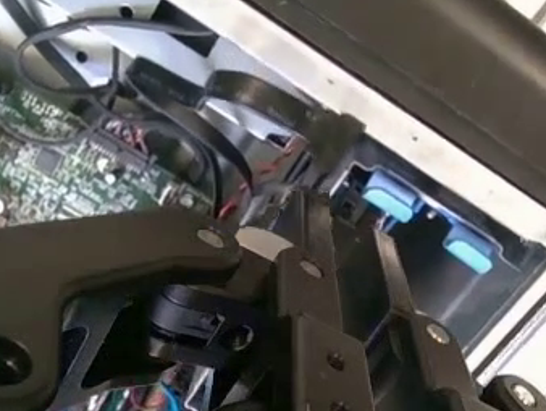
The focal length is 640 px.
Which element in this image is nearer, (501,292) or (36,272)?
(36,272)

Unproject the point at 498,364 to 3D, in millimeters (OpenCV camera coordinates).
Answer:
(143, 101, 392)

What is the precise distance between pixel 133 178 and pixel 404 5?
0.210 m

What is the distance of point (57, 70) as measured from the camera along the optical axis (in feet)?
1.104

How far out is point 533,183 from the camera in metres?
0.180

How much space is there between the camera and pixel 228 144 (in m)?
0.341

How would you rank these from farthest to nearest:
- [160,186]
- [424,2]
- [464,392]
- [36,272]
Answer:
[160,186], [424,2], [464,392], [36,272]

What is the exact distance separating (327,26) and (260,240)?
0.228 ft

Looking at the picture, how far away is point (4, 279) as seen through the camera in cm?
8.1

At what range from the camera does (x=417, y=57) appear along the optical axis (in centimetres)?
17.1

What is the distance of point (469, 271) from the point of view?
0.245 meters

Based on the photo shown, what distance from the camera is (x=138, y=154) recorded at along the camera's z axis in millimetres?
336

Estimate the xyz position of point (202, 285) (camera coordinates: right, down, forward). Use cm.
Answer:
(-1.1, 1.3, 10.5)

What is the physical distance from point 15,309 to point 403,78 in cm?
12.5

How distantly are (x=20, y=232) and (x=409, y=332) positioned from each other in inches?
2.74

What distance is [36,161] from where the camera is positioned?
1.133 feet

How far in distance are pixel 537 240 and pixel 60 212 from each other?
10.09 inches

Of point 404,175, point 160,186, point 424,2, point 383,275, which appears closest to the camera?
point 383,275

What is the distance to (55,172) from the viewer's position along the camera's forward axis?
1.140 feet

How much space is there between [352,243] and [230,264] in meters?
0.054

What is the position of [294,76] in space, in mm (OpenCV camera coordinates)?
(6, -34, 176)

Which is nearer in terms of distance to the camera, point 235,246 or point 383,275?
point 235,246
